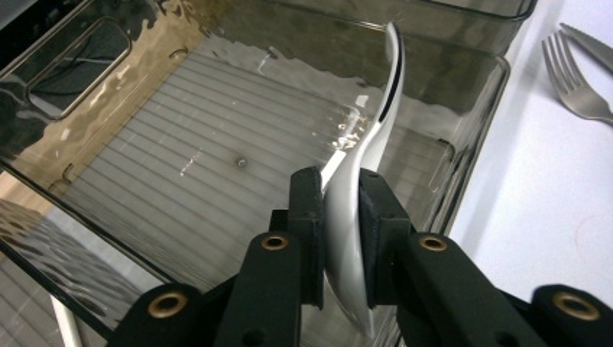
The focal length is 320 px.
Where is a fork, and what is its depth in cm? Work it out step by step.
Pixel: (581, 100)
Edges: (558, 94), (583, 78)
Size in the image = √((583 − 558)² + (94 − 78)²) = 30 px
Physical size ≈ 2.0 cm
Distance = focal length × physical size ÷ size in the image = 320 × 2.0 ÷ 30 = 21.3 cm
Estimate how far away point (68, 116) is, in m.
0.23
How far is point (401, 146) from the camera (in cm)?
21.2
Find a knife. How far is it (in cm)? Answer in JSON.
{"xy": [596, 48], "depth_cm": 22.2}
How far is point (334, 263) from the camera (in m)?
0.09
